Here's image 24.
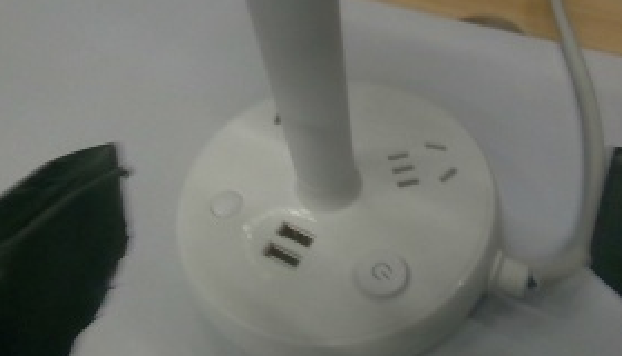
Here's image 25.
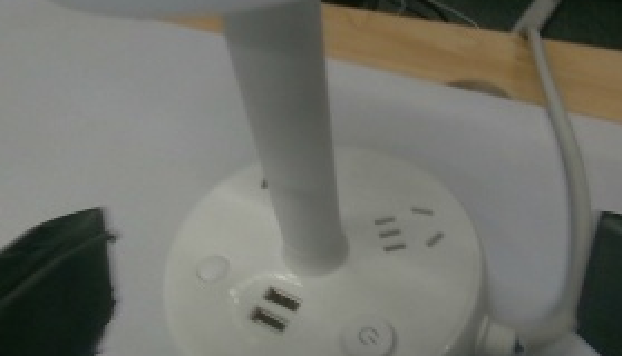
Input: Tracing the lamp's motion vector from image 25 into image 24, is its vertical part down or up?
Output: up
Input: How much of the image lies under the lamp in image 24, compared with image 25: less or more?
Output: more
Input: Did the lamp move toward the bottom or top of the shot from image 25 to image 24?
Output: top
